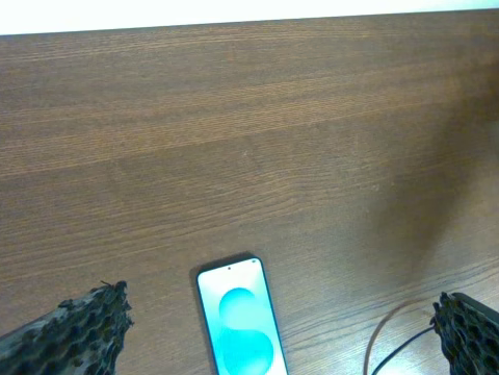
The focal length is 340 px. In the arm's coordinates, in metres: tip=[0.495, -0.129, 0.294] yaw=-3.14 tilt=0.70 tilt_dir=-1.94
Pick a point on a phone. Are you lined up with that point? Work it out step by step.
Phone: pixel (238, 310)
Going straight down, the gripper lands at: (206, 265)
Error right in the picture ≈ 0.036 m
Error up in the picture ≈ -0.049 m
Picture right, in the arm's axes = (cos(yaw), sin(yaw)) = (cos(-3.14), sin(-3.14)) = (-1.000, -0.002)
Picture up, in the arm's axes = (-sin(yaw), cos(yaw)) = (0.002, -1.000)
Move = error right × picture right + error up × picture up = 0.036 × (-1.000, -0.002) + (-0.049) × (0.002, -1.000) = (-0.036, 0.049) m
Goal = tip + move = (0.495, -0.129) + (-0.036, 0.049) = (0.459, -0.080) m
Length of the move = √((-0.036)² + 0.049²) = 0.061 m
Lined up (within 0.02 m)? 0.061 ≥ 0.02, so no
